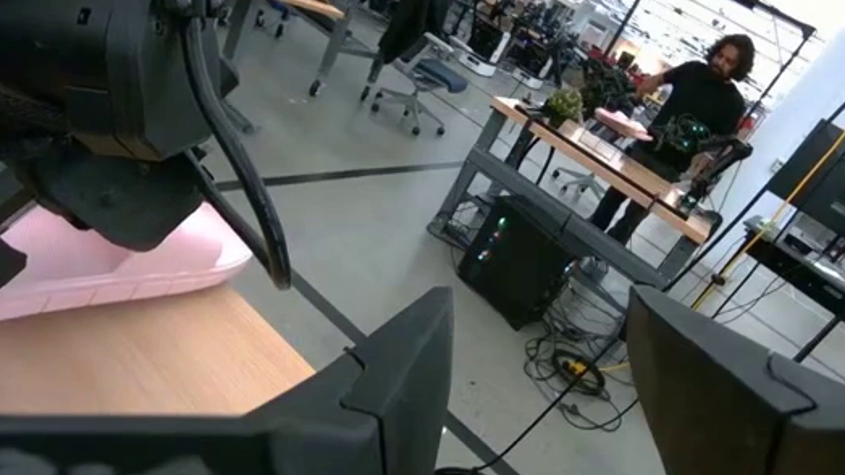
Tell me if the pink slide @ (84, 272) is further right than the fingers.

Nope.

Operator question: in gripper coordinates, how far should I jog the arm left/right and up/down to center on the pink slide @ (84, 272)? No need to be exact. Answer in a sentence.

To center the pink slide @ (84, 272) on the tool axis, the gripper moves 27 cm to the left and 9 cm down.

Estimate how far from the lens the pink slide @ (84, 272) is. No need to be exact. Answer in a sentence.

The pink slide @ (84, 272) sits about 33 cm away.

